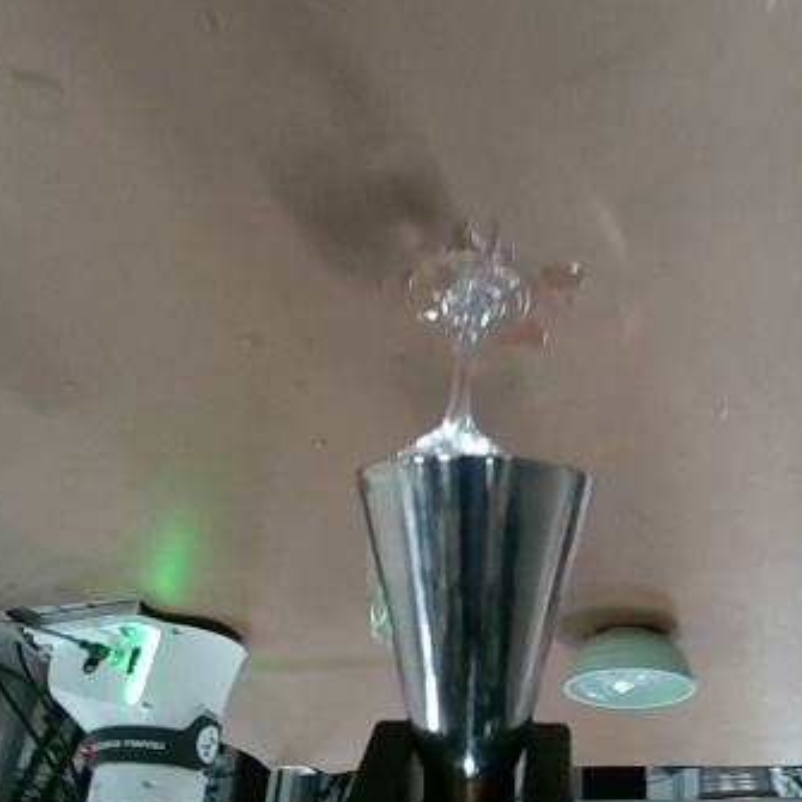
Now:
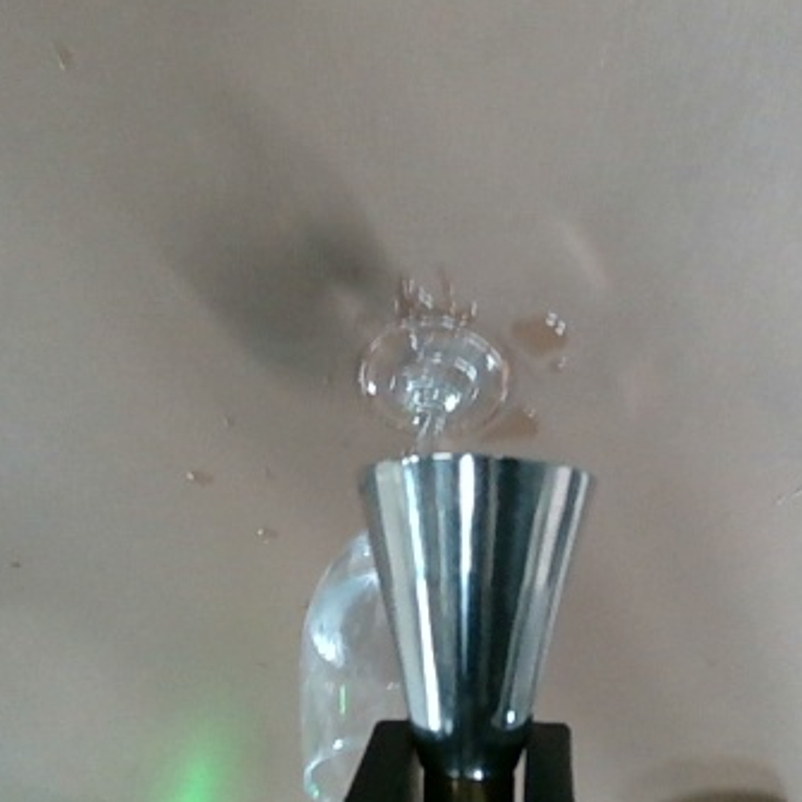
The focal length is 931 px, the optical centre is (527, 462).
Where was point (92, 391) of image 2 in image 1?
[171, 266]
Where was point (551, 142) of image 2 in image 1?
[607, 146]
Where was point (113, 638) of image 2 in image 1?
[142, 446]
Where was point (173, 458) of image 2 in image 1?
[230, 323]
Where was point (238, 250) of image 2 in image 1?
[326, 183]
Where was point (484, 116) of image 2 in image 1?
[557, 119]
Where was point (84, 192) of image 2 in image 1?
[204, 122]
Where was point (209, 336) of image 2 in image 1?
[285, 240]
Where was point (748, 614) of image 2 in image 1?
[678, 488]
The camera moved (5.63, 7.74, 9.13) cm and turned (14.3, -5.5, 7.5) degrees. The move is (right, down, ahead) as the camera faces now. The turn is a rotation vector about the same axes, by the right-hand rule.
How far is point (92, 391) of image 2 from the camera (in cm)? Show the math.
In image 1: (171, 266)
Lens distortion: small
With the camera's turn undone = (171, 266) rotated by (-14.3, 5.5, -7.5) degrees = (268, 543)
Disparity in x = 268 - 92 = 176 px
Pixels from centre = 268 - 527 = -259 px
Depth = (focal length * move right - pixels from centre * move ahead) / disparity = (931 * 5.63 - (-259) * 9.13) / 176 = (5241.53 - (-2364.67)) / 176 = 7606.2 / 176 = 43.2 cm
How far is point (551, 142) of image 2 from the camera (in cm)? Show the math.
In image 1: (607, 146)
Lens distortion: small
With the camera's turn undone = (607, 146) rotated by (-14.3, 5.5, -7.5) degrees = (666, 374)
Disparity in y = 374 - 142 = 232 px
Pixels from centre = 374 - 462 = -88 px
Depth = (focal length * move down - pixels from centre * move ahead) / disparity = (931 * 7.74 - (-88) * 9.13) / 232 = (7205.94 - (-803.44)) / 232 = 8009.38 / 232 = 34.5 cm
